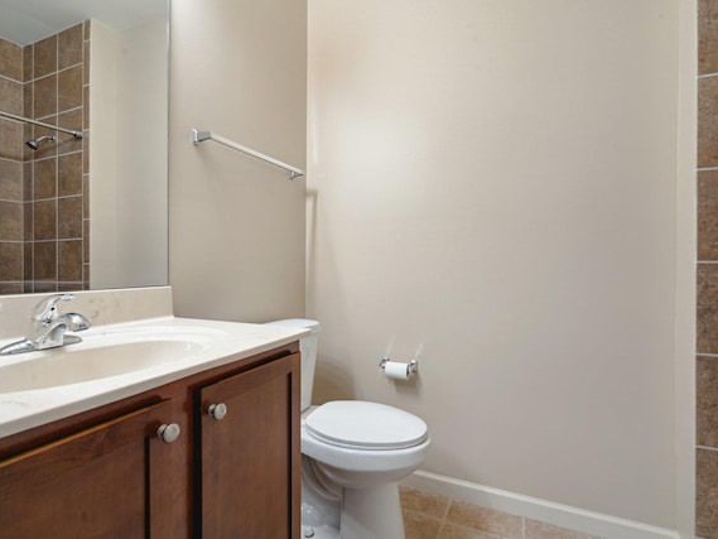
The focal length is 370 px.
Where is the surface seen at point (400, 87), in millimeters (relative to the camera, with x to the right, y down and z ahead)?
(195, -843, 1718)

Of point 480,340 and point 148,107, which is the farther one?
point 480,340

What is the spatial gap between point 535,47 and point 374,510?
183 cm

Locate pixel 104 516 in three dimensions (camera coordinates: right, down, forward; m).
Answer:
(-0.35, 0.34, 0.52)

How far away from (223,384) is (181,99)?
103 centimetres

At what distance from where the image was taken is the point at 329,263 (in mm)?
1894

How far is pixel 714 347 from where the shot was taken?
3.96ft

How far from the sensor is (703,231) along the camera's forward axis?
4.00 ft

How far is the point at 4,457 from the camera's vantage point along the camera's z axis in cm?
43

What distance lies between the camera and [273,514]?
0.84m

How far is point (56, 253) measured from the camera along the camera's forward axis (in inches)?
38.2

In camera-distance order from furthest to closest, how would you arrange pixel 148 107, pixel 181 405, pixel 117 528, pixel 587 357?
pixel 587 357 → pixel 148 107 → pixel 181 405 → pixel 117 528

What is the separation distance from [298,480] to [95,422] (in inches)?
22.2

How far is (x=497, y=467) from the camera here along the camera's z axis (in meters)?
1.54

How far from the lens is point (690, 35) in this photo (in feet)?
4.07

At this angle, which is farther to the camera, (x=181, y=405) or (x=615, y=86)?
(x=615, y=86)

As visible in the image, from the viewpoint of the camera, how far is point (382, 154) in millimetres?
1755

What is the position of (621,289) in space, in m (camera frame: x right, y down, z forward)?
(0.97, 0.07, 1.35)

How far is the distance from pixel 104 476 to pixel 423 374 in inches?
53.0

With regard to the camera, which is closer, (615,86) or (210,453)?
(210,453)

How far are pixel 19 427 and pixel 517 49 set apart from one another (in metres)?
1.83

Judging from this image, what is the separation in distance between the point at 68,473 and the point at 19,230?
715mm

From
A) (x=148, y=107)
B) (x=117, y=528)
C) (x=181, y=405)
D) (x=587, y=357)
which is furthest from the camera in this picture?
(x=587, y=357)
